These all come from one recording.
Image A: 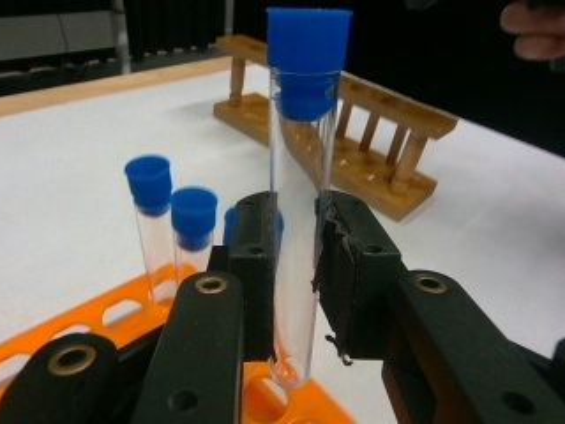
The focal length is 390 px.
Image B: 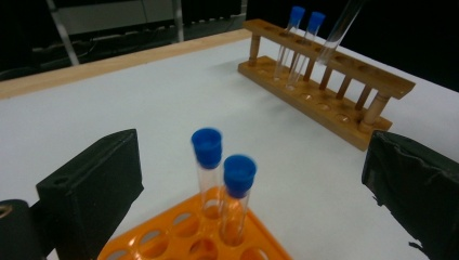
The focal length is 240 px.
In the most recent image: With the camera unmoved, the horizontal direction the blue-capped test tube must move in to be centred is left.
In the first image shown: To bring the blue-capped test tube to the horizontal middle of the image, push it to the right.
